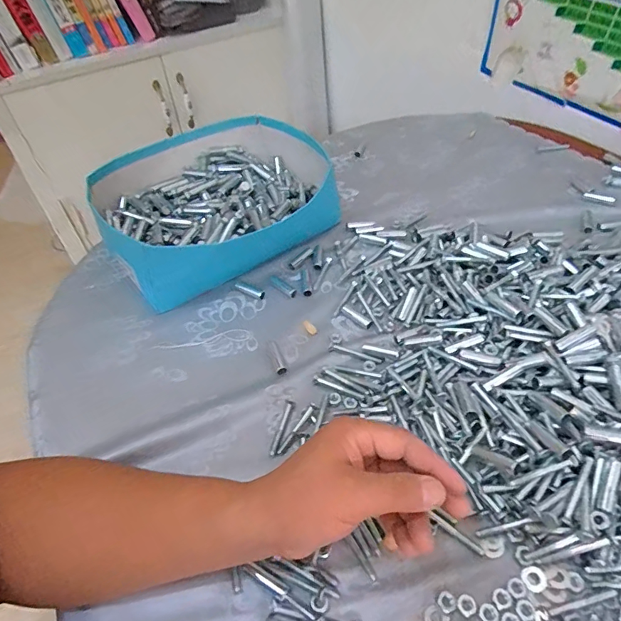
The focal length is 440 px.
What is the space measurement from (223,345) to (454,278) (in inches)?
10.64

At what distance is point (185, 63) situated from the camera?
113.3 centimetres

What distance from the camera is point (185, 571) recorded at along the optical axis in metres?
0.300

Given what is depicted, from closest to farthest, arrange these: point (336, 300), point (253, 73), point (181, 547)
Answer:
point (181, 547)
point (336, 300)
point (253, 73)

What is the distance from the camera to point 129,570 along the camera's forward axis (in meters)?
0.297

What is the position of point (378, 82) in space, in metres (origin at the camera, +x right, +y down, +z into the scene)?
(0.194, -0.649, 1.259)

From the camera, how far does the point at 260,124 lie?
652mm

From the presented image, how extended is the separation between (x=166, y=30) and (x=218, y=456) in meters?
1.114

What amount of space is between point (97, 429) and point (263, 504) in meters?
0.227

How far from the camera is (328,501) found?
266mm

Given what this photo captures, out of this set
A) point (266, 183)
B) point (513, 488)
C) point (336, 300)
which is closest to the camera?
point (513, 488)

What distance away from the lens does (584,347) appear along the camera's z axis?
1.375ft

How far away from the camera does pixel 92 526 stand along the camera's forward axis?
0.965 feet

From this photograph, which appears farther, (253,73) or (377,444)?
(253,73)

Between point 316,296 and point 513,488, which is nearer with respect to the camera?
point 513,488

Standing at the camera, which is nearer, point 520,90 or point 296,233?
point 296,233

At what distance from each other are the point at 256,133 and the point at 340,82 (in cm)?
76.8

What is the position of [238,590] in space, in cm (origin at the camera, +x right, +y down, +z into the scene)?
(-5.4, 20.8, 32.6)

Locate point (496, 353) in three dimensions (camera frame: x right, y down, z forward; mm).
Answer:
(187, 43, 441)

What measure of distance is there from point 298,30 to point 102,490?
125.8 centimetres

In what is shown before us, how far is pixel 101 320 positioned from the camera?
1.715 feet

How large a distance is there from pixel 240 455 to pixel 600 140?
0.754 metres

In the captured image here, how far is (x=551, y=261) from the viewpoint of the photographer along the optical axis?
1.642 ft
